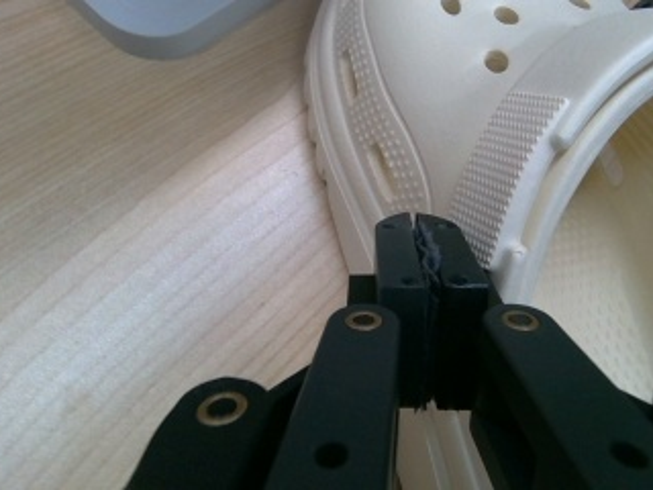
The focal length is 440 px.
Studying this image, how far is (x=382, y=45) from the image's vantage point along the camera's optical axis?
12.8cm

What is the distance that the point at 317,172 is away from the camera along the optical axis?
16.8 cm

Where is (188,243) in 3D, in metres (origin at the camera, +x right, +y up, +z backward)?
(-0.045, 0.000, -0.153)

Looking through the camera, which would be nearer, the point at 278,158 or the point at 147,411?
the point at 147,411

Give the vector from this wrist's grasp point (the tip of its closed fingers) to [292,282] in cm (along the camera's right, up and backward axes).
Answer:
(-3.2, -0.5, -4.2)

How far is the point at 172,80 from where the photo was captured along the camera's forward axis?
16.9 cm

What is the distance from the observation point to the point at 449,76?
123 millimetres

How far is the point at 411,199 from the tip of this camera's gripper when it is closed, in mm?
23

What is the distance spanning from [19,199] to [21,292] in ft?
0.099

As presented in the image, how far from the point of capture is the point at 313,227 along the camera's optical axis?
0.529 feet

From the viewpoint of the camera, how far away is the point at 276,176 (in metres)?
0.165

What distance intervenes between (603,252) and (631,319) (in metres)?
0.028

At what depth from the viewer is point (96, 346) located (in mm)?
139

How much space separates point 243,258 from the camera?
0.154 meters

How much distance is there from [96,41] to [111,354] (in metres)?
0.112

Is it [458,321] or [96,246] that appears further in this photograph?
[96,246]

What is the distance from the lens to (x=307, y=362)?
147 mm

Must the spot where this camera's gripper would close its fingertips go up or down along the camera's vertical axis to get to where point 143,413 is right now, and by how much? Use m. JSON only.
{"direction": "down", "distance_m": 0.042}

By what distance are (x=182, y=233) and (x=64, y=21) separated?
0.091m

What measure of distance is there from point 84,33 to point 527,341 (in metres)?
0.181

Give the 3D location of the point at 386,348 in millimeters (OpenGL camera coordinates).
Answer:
(9, -16, -67)

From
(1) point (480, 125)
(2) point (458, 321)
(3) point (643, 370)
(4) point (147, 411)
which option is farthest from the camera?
(3) point (643, 370)

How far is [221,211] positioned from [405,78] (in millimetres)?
76

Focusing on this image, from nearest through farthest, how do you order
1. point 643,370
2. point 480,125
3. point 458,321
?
point 458,321, point 480,125, point 643,370

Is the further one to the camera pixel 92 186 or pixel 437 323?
pixel 92 186

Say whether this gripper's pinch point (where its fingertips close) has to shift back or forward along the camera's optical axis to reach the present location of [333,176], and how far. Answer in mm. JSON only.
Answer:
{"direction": "forward", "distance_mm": 36}

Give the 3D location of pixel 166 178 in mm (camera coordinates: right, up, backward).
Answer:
(-54, 23, -158)
